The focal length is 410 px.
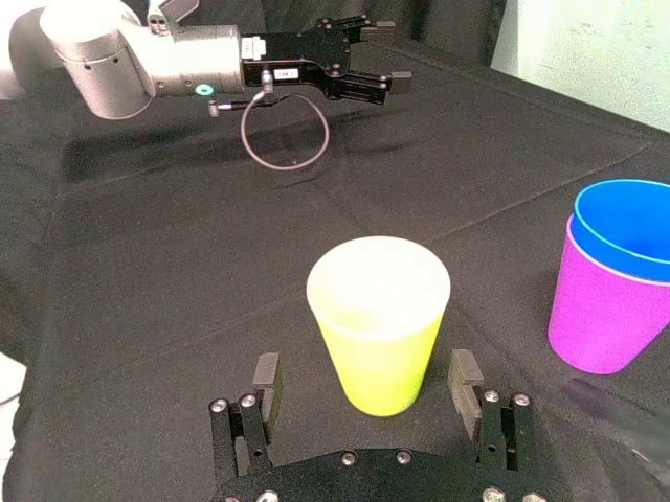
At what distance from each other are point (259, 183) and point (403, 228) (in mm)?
161

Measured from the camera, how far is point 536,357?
0.242 m

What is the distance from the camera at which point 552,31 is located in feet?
2.631

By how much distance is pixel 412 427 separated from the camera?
0.217 metres

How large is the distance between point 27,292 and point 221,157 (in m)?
0.231

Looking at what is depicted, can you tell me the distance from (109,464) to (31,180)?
394 millimetres

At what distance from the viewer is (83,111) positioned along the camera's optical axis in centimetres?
61.7

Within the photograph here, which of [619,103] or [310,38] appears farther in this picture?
[619,103]

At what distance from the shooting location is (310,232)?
35.0 centimetres

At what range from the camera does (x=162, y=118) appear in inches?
22.35

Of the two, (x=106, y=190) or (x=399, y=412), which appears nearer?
(x=399, y=412)

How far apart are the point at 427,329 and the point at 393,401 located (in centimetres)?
6.2

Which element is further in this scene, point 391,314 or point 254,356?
point 254,356

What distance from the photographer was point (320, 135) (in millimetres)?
486

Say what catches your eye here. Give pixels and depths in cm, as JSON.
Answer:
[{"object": "purple cup", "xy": [602, 315], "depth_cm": 19.6}, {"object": "blue cup", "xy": [630, 224], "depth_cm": 21.6}, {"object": "yellow-green cup", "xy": [379, 319], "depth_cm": 21.7}]

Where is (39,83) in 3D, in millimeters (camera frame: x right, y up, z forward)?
(-266, 155, 363)

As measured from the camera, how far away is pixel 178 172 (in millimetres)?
449

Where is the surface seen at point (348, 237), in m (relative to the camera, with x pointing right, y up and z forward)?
(0.007, 0.016, 0.341)
